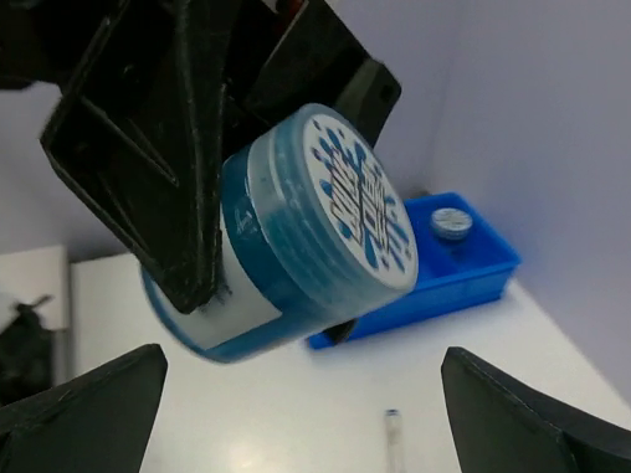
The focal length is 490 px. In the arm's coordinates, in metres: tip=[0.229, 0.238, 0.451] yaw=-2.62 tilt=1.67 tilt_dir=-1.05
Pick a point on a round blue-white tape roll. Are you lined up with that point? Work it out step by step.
Round blue-white tape roll: pixel (318, 248)
Spot straight below the gripper: (300, 356)
Gap right in the image ≈ 0.004 m
Gap up in the image ≈ 0.006 m
Image right, in the arm's axes = (cos(yaw), sin(yaw)) = (cos(-2.62), sin(-2.62)) = (-0.867, -0.498)
Image up, in the arm's axes = (-sin(yaw), cos(yaw)) = (0.498, -0.867)
Move = gap right × image right + gap up × image up = 0.004 × (-0.867, -0.498) + 0.006 × (0.498, -0.867) = (0.000, -0.007) m
Target = tip + move = (0.229, 0.238) + (0.000, -0.007) = (0.229, 0.231) m
Length of the move = √(0.000² + (-0.007)²) = 0.007 m
Lined up (within 0.02 m)? 0.007 < 0.02, so yes
